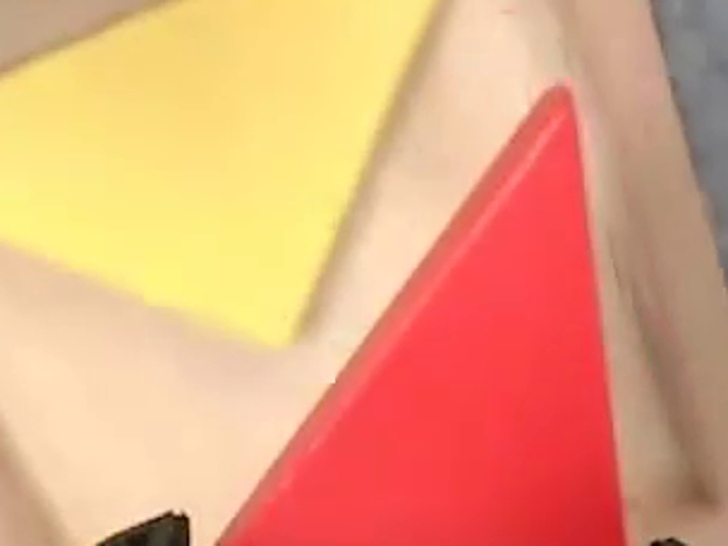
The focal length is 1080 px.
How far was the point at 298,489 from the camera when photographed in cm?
10.8

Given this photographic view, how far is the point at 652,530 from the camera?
18.0 cm

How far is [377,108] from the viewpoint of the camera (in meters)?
0.15

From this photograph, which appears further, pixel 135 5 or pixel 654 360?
pixel 654 360

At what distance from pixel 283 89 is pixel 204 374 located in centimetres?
4.6

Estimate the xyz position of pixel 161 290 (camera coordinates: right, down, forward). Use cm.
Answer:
(-2.9, 0.2, 15.4)

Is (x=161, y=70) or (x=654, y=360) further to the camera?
(x=654, y=360)

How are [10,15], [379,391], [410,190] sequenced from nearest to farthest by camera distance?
1. [379,391]
2. [10,15]
3. [410,190]

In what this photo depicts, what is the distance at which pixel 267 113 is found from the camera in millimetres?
150

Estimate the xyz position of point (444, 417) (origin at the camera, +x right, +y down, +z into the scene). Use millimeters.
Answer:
(8, 14, 105)

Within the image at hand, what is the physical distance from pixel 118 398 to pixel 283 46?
0.06 metres

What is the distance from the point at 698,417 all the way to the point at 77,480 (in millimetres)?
98

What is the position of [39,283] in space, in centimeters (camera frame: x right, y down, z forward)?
(-4.8, 0.1, 15.8)

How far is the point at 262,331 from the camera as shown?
0.16 m

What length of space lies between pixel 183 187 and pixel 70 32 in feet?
0.08

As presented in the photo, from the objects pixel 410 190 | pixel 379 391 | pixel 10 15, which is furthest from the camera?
pixel 410 190

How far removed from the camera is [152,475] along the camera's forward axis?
0.559 ft

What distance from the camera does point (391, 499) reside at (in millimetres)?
108

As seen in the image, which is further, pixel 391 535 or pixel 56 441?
pixel 56 441

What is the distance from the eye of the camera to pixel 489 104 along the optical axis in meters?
0.16

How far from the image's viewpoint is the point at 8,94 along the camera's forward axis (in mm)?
145
